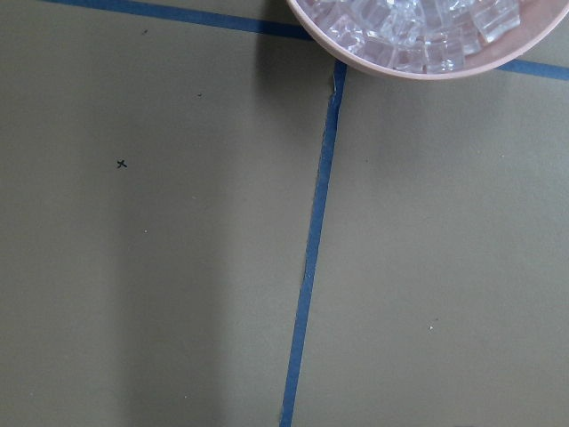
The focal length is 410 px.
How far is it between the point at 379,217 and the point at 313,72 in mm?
131

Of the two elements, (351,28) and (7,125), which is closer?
(351,28)

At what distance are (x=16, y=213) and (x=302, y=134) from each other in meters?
0.25

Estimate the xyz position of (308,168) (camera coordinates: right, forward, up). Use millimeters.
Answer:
(19, 340, 36)

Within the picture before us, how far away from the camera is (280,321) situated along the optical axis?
354 millimetres

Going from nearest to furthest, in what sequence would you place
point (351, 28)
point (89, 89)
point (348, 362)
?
1. point (351, 28)
2. point (89, 89)
3. point (348, 362)

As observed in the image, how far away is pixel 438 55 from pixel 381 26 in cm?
4.4

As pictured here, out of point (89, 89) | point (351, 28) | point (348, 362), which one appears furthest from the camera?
point (348, 362)

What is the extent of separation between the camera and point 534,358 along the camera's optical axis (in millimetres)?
360

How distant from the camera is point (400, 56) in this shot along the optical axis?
0.922ft

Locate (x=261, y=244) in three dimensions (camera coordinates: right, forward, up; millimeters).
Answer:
(-20, 347, -27)

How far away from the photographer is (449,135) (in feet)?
1.11

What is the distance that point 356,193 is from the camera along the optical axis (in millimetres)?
343

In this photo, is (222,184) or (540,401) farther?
(540,401)

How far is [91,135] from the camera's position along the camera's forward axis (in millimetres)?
335

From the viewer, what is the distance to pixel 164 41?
32.8 cm

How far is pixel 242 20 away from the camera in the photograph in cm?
32.8

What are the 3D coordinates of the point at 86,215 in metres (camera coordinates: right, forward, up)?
(-0.165, 0.342, -0.003)

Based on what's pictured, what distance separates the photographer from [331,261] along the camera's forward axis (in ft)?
1.15

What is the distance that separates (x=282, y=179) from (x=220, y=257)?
0.08 metres

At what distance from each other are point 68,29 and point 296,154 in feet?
0.68

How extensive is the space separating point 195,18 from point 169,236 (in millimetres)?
177

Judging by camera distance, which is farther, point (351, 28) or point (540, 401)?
point (540, 401)
